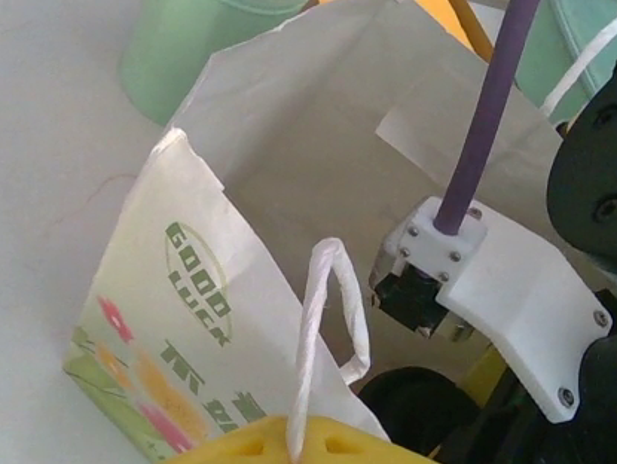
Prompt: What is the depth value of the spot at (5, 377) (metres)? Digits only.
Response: 0.328

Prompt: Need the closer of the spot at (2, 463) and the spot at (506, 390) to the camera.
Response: spot at (506, 390)

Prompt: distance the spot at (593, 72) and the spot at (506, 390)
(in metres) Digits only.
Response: 0.555

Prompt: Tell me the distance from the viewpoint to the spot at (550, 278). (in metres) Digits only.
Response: 0.196

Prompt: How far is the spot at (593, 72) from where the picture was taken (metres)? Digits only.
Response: 0.641

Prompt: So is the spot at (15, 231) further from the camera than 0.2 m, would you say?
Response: yep

